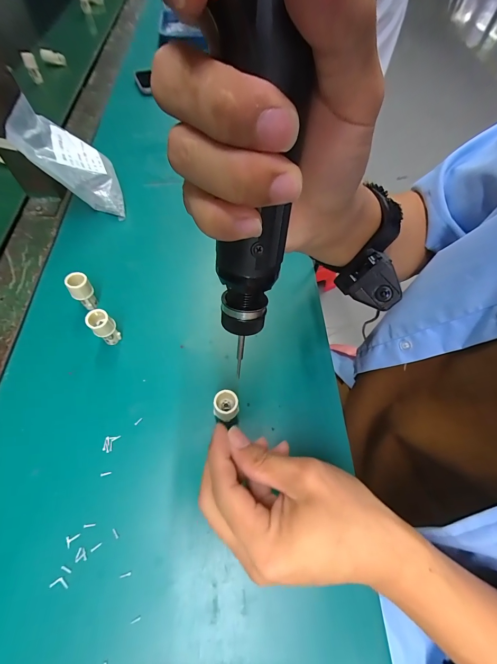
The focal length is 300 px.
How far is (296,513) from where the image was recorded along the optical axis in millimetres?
160

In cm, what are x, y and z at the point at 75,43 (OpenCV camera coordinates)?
(-49.7, -82.6, 86.6)

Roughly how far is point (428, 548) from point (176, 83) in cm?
24.2

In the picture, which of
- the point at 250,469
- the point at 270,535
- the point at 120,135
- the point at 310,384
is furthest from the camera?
the point at 120,135

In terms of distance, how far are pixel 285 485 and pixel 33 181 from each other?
17.05 inches

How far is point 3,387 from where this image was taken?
26.6 cm

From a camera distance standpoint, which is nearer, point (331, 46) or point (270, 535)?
point (331, 46)

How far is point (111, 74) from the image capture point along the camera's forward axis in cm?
57.6

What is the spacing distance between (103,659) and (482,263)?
36.9cm

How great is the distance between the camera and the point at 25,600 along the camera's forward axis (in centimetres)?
19.9

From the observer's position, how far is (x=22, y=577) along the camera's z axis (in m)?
0.204

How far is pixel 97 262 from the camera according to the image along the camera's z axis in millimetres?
342

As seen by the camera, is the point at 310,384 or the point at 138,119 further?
the point at 138,119

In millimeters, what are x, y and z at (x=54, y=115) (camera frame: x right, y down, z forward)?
(-450, -501, 699)

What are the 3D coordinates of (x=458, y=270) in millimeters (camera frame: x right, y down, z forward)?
(167, -49, 240)

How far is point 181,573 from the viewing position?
211 millimetres

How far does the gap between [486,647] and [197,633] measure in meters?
0.164

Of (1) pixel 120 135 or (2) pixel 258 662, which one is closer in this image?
(2) pixel 258 662

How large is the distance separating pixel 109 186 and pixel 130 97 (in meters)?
0.291

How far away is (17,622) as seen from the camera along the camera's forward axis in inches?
7.61

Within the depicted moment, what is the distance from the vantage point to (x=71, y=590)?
203 millimetres

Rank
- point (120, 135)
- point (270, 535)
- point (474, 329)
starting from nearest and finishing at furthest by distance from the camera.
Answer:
point (270, 535), point (474, 329), point (120, 135)

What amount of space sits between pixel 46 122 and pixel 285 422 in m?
0.425
